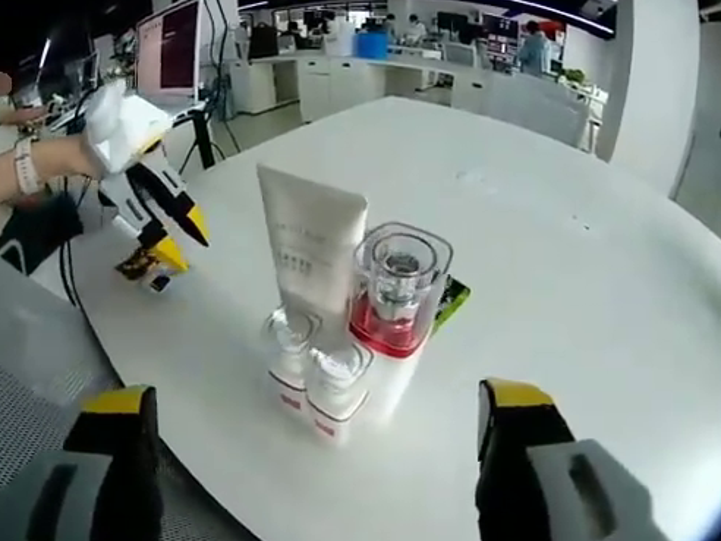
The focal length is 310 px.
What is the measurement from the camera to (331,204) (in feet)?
0.412

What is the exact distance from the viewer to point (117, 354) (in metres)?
0.242

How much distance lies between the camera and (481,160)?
616 mm

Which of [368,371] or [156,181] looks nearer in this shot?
[368,371]

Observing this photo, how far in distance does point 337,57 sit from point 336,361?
2.863 m

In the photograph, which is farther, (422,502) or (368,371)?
(422,502)

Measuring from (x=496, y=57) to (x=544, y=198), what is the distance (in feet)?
13.341

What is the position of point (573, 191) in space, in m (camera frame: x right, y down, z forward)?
(0.479, -0.161, 0.550)

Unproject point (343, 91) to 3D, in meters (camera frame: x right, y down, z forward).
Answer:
(-0.110, -1.595, 2.440)

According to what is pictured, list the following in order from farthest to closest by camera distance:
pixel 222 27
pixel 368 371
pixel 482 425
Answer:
pixel 222 27
pixel 368 371
pixel 482 425

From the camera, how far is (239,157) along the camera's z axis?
0.592m

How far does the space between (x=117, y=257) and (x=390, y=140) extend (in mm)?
607

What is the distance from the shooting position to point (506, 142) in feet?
2.394

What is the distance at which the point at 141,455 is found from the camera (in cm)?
5.9

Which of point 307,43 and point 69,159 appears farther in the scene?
point 307,43

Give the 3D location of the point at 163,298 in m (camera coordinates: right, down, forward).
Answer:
(-0.225, 0.036, 0.305)

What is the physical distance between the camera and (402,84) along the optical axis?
2838 millimetres

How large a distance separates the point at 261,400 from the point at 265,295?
12.2cm

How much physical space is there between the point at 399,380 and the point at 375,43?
2.907 m

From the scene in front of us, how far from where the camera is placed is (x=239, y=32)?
2.550 meters

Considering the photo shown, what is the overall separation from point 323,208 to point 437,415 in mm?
198

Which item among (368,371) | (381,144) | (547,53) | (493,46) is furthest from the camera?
(493,46)

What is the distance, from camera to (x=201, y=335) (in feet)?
0.905
